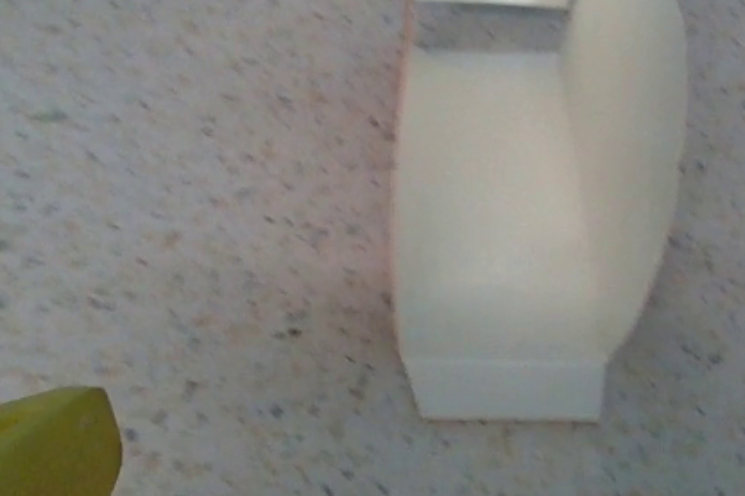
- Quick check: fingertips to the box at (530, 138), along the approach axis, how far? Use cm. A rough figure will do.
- I'd say 14 centimetres.
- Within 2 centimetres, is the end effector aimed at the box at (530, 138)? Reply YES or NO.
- NO.
